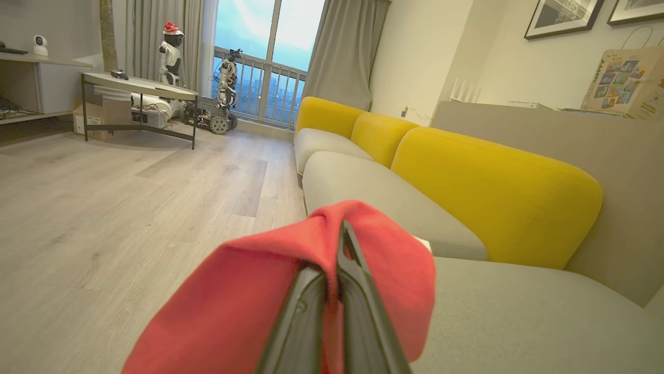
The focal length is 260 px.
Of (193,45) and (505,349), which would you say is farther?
(193,45)

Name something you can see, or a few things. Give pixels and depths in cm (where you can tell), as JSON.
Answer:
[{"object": "seat", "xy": [518, 322], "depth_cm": 47.9}, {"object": "red garment", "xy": [249, 301]}, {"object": "low table", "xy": [140, 91], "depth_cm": 176.1}]

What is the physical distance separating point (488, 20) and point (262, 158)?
7.037 feet

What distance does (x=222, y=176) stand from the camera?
1.846 meters

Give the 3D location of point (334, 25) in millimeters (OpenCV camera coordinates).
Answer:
(33, -2072, 3297)

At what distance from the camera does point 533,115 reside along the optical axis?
118.0 cm

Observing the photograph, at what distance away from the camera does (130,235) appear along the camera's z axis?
3.340ft

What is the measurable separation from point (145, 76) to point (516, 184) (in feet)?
12.282

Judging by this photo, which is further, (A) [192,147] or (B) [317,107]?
(B) [317,107]

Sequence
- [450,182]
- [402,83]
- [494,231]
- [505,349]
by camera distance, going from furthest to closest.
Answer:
[402,83] → [450,182] → [494,231] → [505,349]

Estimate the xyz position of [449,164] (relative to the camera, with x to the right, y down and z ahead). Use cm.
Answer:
(56.8, -11.1, 126.0)

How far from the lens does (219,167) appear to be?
2.003 meters

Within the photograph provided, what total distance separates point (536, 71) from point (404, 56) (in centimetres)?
141.0

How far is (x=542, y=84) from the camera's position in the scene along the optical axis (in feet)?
4.933

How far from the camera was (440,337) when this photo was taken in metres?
0.399

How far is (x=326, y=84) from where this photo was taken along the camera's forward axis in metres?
3.476

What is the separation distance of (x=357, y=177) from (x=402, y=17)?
2594 millimetres

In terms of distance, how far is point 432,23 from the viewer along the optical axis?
2.281m
